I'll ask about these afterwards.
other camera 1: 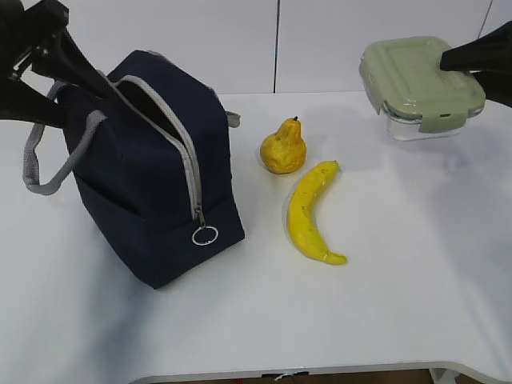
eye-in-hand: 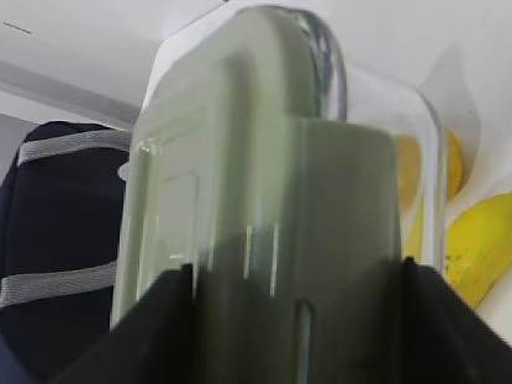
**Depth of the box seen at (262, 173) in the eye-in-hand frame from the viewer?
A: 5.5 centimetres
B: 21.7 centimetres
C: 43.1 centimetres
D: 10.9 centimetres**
D

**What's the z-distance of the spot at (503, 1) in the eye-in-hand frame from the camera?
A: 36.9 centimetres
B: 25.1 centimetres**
A

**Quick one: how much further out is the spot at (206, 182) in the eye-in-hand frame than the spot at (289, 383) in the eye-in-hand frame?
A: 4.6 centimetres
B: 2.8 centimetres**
B

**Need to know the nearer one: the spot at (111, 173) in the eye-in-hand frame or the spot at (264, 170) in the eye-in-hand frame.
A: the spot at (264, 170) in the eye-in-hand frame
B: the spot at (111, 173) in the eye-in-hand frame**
A

